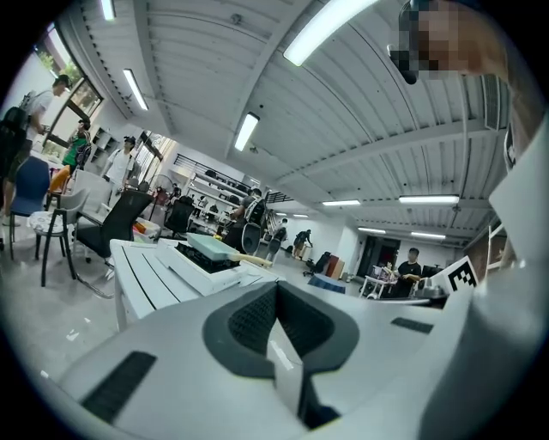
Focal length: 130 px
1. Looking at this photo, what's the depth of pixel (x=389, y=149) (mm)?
1420 mm.
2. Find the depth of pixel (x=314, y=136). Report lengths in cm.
205.6 cm.
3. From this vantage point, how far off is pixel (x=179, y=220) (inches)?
100.6 in.
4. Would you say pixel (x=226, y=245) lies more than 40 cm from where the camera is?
Yes.
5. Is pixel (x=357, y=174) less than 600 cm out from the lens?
Yes.
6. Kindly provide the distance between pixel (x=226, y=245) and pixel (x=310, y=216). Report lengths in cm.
577.0 cm.
